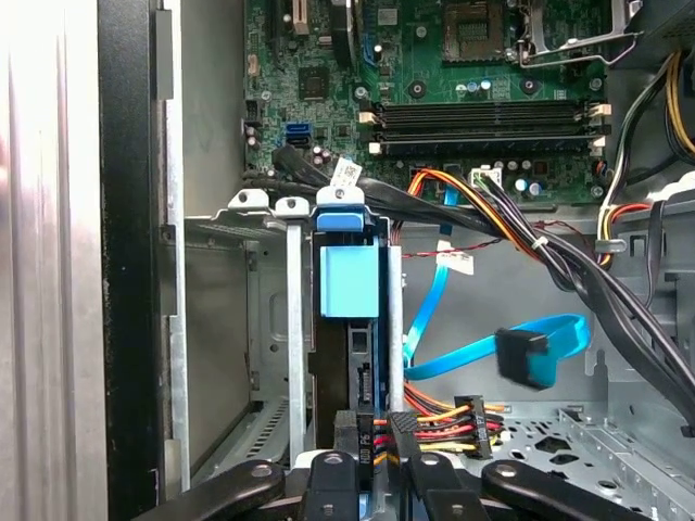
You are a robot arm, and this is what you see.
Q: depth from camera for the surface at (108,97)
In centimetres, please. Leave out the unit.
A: 14.5
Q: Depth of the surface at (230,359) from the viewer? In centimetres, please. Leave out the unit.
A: 27.1
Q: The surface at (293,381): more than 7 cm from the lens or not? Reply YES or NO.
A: YES
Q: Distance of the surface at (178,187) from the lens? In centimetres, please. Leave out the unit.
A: 15.1
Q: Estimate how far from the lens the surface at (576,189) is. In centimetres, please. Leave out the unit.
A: 28.8
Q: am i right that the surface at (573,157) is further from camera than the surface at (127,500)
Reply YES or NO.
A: YES
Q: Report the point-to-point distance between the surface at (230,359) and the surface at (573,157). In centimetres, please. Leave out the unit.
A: 26.2
